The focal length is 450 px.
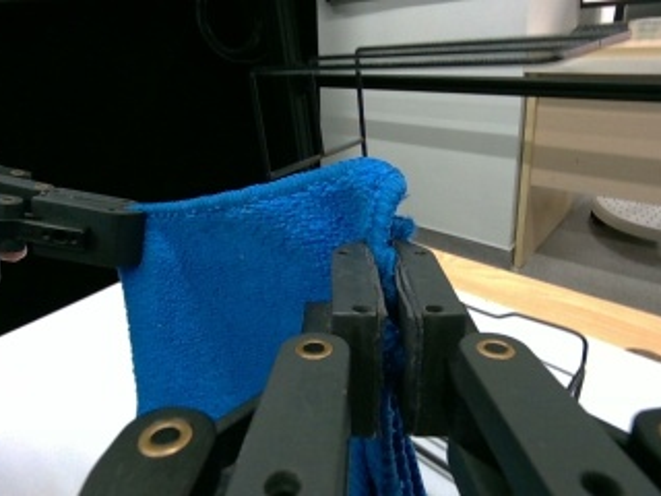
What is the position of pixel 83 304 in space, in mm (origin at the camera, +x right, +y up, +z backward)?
(-308, -71, -564)

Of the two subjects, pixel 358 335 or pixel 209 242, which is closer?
pixel 358 335

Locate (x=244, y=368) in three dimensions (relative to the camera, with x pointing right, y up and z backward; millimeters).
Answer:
(-30, -42, -156)

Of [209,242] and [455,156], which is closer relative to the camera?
[209,242]

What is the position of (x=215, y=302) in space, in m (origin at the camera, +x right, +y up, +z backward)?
(-0.041, -0.019, -0.160)

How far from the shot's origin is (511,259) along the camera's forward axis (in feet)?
5.23

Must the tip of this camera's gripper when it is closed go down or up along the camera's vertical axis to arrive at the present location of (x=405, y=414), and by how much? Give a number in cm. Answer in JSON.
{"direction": "down", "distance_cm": 2.4}

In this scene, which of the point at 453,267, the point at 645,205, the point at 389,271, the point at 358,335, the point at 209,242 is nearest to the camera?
the point at 358,335

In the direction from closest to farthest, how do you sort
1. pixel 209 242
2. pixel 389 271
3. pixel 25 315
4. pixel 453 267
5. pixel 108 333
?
pixel 389 271 < pixel 209 242 < pixel 108 333 < pixel 453 267 < pixel 25 315

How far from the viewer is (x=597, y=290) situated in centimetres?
145.2

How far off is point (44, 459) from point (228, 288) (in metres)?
0.32

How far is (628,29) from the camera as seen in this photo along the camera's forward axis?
1218 mm

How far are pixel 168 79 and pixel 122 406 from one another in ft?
4.06

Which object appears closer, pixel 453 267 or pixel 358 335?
pixel 358 335

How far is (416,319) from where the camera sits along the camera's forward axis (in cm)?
7.7

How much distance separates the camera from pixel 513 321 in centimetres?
44.0

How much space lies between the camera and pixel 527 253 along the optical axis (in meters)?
1.64

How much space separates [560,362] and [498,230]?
49.65 inches

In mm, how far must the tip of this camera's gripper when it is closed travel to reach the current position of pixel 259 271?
45

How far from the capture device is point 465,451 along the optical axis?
2.75 inches

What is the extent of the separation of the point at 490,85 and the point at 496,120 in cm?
36.5

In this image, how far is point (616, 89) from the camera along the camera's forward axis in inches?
35.45

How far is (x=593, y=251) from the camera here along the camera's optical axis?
165.4 centimetres

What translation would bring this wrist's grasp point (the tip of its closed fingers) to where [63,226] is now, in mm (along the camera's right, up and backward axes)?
(-113, 15, -60)

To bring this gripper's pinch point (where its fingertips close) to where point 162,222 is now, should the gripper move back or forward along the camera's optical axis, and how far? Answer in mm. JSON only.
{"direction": "forward", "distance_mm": 62}

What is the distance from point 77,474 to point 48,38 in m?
1.18

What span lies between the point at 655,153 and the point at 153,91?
1.46 metres
